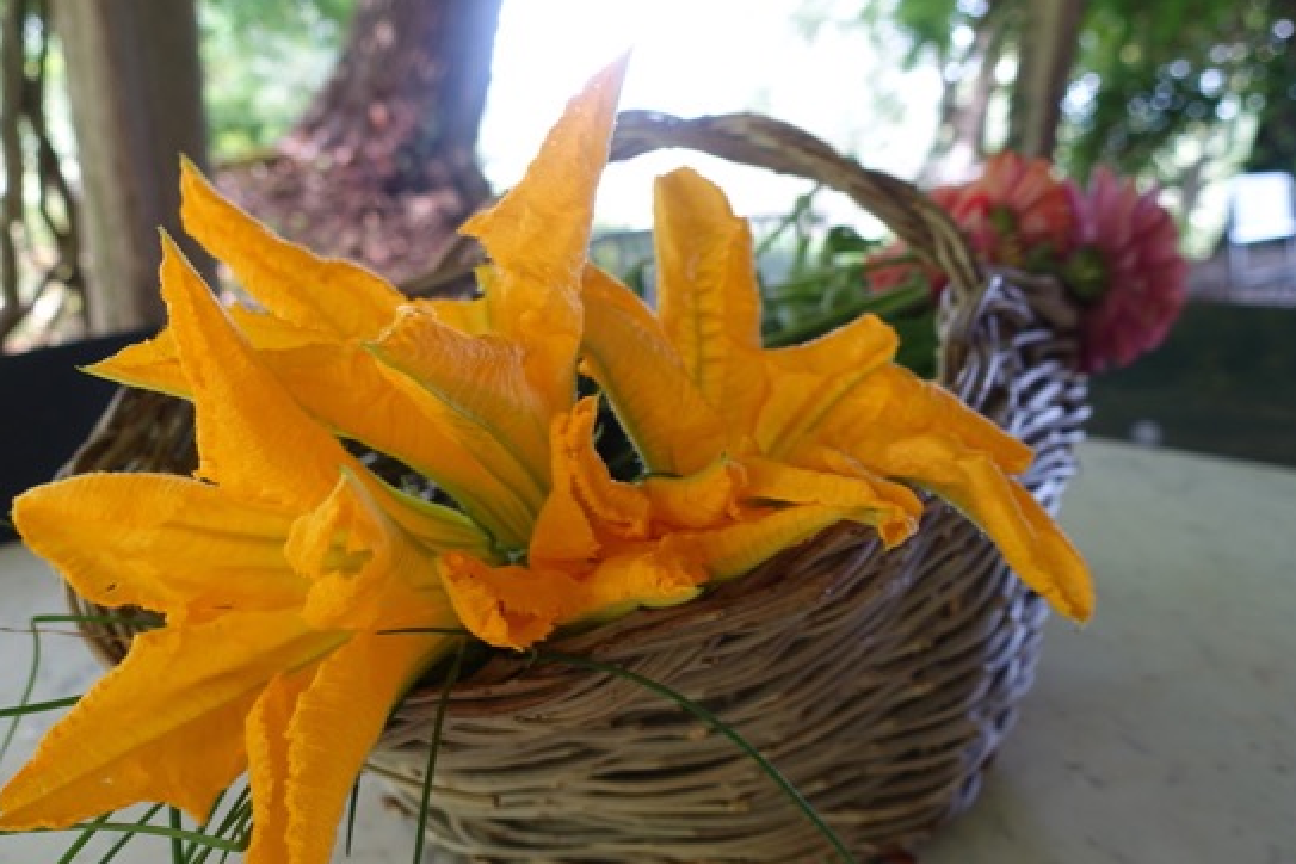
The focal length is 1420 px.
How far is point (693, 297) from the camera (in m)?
0.414
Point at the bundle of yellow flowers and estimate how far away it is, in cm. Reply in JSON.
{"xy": [509, 483], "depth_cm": 37.9}
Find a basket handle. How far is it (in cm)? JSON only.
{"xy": [831, 173], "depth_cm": 51.1}
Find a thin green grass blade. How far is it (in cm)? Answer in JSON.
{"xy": [757, 760], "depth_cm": 36.9}
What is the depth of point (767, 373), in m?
0.411
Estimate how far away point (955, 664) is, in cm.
47.7
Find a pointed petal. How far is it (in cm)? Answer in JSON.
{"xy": [161, 721], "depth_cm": 33.9}
